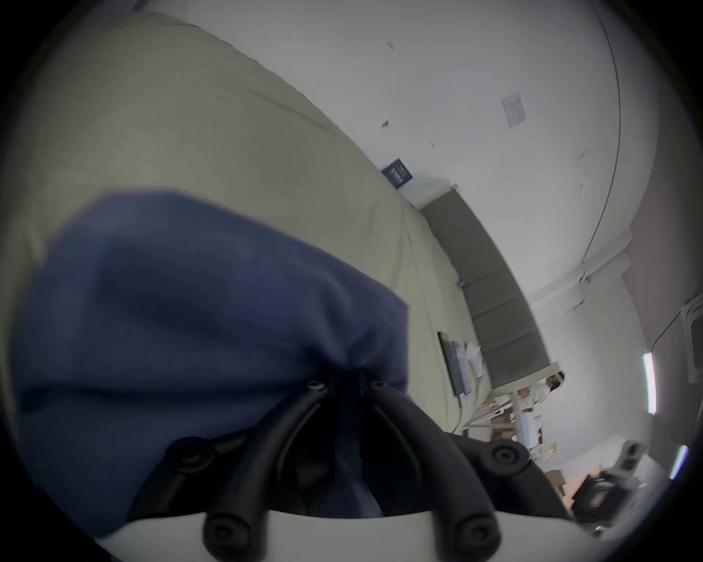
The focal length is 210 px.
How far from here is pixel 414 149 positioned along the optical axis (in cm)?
100.6

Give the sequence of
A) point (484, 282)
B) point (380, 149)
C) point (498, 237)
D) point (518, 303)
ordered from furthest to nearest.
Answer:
point (498, 237), point (380, 149), point (484, 282), point (518, 303)

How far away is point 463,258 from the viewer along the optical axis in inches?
36.12

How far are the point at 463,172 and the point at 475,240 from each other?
58.7 cm

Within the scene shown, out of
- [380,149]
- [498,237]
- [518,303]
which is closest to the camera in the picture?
[518,303]

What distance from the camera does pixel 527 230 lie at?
1.443 meters

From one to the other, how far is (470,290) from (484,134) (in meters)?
0.981

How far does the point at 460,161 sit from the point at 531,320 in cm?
102.8

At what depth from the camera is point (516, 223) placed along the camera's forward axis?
4.664 feet

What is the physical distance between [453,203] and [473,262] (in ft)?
1.313

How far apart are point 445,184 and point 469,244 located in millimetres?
563

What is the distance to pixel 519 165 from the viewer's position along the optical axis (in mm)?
1046

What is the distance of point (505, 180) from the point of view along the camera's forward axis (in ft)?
3.851

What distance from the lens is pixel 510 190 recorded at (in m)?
1.246

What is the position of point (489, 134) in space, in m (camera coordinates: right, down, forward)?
(0.849, -0.912, 0.881)

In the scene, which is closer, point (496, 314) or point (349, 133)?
point (496, 314)

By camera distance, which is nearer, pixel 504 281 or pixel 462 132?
pixel 504 281

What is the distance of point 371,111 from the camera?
0.802 m

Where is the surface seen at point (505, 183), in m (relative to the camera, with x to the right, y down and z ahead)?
(1.178, -0.753, 1.199)

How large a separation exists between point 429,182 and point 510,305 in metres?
0.916

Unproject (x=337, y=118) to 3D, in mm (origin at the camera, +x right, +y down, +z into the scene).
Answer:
(-69, -804, 817)

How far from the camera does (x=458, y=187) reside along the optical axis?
1120 mm
